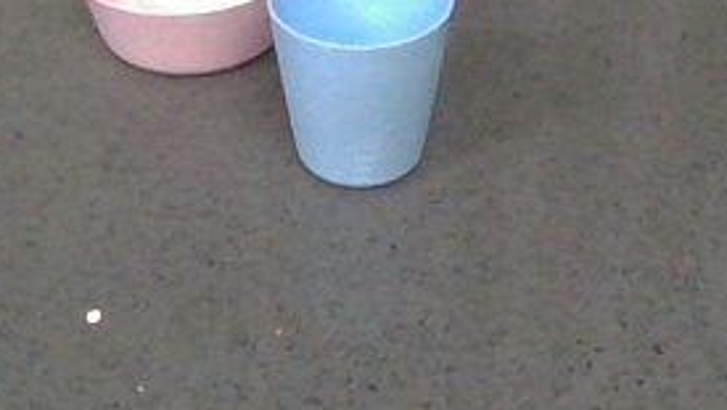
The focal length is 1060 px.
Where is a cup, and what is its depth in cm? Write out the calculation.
Position in the image: (360, 17)
Opposite edges: (281, 68), (440, 68)
Apparent size = 440 - 281 = 159 px
Physical size ~ 6.4 cm
Distance from the camera = focal length * physical size / apparent size = 1060 * 6.4 / 159 = 42.7 cm
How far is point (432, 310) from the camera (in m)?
0.40
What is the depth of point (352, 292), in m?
0.41
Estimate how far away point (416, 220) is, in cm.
43.8
